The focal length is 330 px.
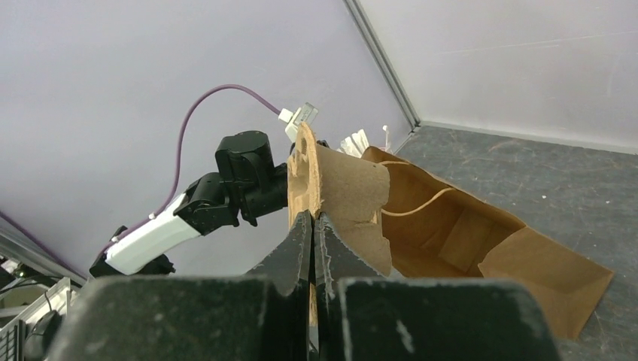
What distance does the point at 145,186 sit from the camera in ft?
2.66

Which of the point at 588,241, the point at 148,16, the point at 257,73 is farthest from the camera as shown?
the point at 257,73

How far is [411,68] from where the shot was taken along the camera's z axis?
0.97 metres

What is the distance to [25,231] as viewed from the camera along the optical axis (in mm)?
719

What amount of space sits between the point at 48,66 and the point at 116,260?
459 mm

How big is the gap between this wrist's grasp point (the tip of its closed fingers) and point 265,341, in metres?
0.11

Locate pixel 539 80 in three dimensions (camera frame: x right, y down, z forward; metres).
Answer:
(0.475, -0.215, 0.688)

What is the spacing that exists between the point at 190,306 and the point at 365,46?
106.2 centimetres

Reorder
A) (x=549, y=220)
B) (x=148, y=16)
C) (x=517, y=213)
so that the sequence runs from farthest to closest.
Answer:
(x=148, y=16), (x=517, y=213), (x=549, y=220)

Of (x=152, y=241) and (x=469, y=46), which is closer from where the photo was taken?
(x=152, y=241)

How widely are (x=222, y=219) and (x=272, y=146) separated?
506mm

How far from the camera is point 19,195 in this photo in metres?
0.70

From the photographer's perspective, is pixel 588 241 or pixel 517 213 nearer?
pixel 588 241

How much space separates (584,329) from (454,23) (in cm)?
64.9

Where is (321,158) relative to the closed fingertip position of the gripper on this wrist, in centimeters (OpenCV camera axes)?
(0.4, -2.8, 0.7)

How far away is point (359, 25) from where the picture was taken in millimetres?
955

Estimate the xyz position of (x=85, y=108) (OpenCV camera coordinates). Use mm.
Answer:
(-513, -161, 712)

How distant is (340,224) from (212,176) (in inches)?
14.38

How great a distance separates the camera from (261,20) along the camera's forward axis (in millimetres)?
835

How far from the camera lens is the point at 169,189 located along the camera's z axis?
0.84 m

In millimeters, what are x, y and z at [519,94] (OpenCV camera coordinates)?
(469, -203, 749)

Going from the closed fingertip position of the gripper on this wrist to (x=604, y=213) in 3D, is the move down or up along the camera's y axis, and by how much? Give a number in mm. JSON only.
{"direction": "down", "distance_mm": 41}

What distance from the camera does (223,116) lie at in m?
0.85

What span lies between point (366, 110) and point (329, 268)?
101.5 centimetres

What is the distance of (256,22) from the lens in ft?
2.73

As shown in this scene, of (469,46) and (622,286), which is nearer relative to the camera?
(622,286)

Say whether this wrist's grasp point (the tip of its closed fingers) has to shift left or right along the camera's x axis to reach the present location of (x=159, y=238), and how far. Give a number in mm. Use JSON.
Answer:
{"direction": "left", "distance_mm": 240}
